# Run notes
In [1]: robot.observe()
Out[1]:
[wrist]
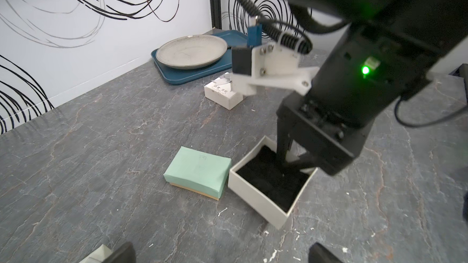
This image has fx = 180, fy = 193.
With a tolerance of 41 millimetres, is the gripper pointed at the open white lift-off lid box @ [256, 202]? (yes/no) no
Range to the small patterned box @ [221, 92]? 366 millimetres.
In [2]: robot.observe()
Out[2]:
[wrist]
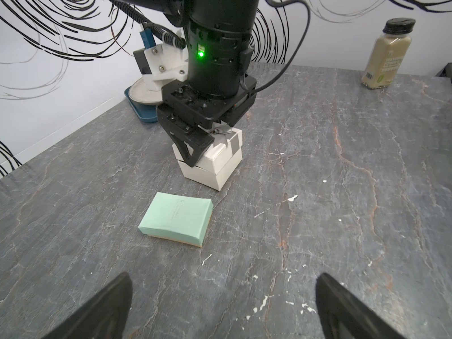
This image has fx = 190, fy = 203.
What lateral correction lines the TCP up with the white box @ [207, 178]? Around 25 millimetres to the left.
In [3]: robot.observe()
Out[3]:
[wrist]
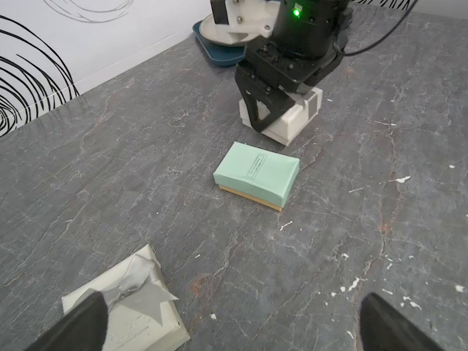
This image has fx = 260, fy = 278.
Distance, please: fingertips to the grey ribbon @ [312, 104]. Distance is 266 millimetres.
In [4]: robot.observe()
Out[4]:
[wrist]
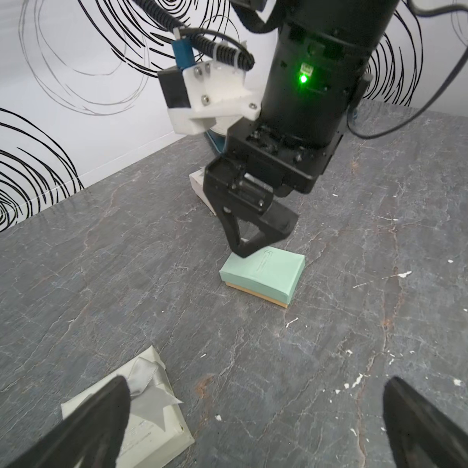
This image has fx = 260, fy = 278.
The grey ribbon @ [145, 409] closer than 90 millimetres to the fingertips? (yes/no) no
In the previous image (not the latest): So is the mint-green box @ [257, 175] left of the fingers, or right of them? Should be right.
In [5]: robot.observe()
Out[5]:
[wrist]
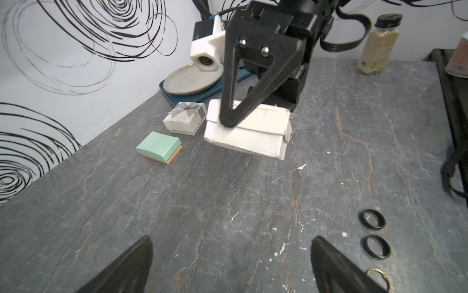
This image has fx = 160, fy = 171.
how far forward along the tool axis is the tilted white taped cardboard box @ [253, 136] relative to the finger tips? Estimated 65 millimetres.
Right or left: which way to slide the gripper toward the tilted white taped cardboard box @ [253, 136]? Right, no doubt.
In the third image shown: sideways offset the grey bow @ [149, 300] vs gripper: Should be 64 millimetres to the left.
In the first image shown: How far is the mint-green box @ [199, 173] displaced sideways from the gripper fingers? 32 millimetres to the left, more or less.
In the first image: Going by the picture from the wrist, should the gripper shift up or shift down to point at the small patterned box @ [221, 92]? Up, in the camera frame.
